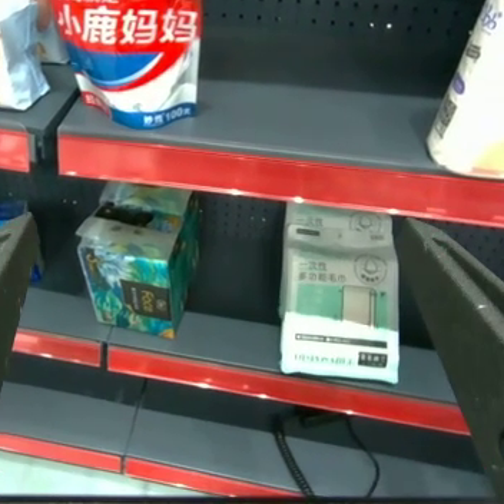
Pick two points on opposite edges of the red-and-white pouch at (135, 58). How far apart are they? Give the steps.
Real span: about 12.7 cm
Opposite edges: (69, 58), (199, 58)
Span in the image = 199 - 69 = 130 px
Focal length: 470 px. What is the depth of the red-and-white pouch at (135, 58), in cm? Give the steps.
Distance = focal length * real span / span in the image = 470 * 12.7 / 130 = 45.9 cm
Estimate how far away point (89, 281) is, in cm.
68.6
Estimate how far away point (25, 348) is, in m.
0.753
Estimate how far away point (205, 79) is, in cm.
55.0
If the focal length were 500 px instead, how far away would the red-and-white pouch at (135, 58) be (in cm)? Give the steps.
Distance = focal length * real span / span in the image = 500 * 12.7 / 130 = 48.8 cm
